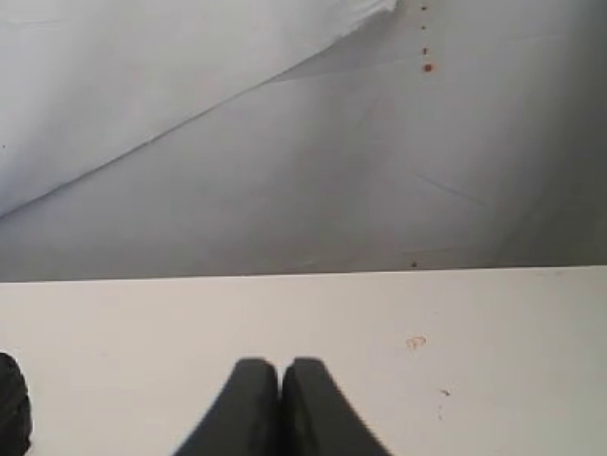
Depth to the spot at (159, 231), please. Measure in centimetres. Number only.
96.6
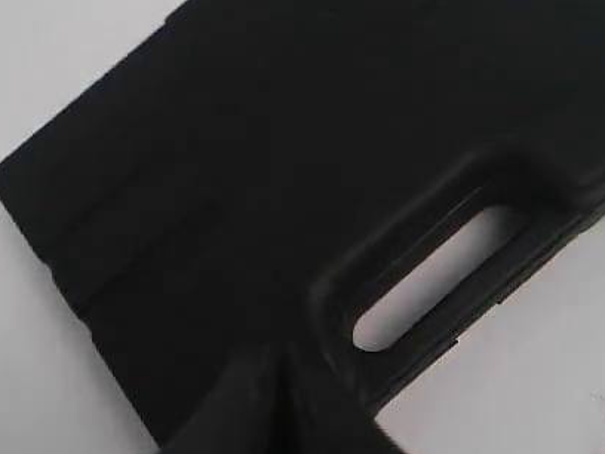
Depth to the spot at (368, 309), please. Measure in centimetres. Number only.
33.1
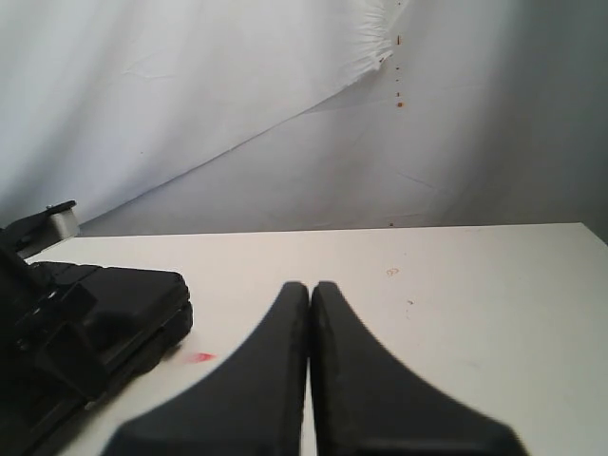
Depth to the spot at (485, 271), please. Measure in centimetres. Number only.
57.0
